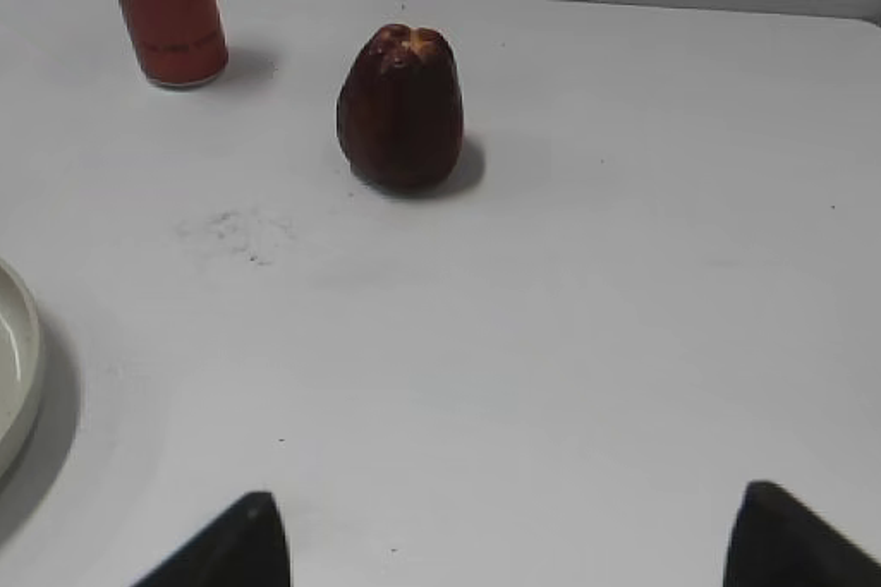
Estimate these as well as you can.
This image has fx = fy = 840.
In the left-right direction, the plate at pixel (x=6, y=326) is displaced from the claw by 22.5 centimeters left.
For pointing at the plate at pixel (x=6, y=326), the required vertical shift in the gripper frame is down.
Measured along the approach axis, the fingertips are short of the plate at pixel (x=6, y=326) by 26.7 centimeters.
